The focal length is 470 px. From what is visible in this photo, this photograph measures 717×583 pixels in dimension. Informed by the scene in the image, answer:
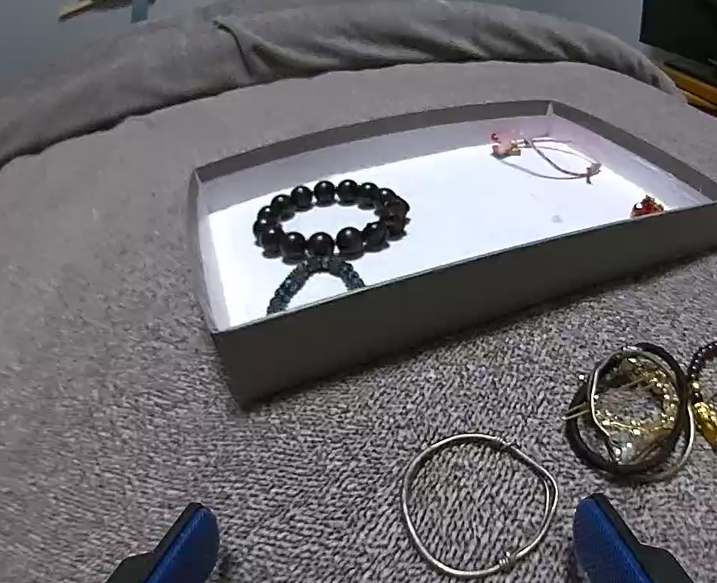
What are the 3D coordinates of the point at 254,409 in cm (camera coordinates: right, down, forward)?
(-3.9, 4.3, 16.6)

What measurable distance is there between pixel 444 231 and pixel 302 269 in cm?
8.2

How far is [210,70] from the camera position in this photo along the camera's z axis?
0.66 meters

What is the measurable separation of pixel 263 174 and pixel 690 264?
274mm

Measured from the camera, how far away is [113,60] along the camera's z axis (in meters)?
0.69

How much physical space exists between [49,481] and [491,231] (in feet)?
0.82

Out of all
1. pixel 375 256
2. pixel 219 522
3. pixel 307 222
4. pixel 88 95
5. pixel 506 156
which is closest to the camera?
pixel 219 522

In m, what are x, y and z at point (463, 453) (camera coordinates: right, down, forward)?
(0.033, 0.051, 0.139)

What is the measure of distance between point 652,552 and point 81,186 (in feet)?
1.77

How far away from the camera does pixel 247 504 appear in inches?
5.22

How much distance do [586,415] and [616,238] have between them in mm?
91

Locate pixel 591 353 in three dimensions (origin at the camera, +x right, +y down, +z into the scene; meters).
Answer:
(0.093, 0.022, 0.169)

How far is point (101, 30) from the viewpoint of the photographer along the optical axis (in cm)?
170.0

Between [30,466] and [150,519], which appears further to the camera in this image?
[30,466]

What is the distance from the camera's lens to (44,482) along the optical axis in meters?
0.15

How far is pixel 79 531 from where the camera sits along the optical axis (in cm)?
12.7

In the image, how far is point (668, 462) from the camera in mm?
127

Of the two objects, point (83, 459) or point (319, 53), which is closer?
point (83, 459)

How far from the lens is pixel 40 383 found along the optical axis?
0.649 ft

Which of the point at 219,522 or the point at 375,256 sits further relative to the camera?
the point at 375,256

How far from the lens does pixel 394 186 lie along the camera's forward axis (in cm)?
30.6

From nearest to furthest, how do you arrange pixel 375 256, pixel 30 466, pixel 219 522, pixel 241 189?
1. pixel 219 522
2. pixel 30 466
3. pixel 375 256
4. pixel 241 189

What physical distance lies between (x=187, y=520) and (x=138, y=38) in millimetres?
1204
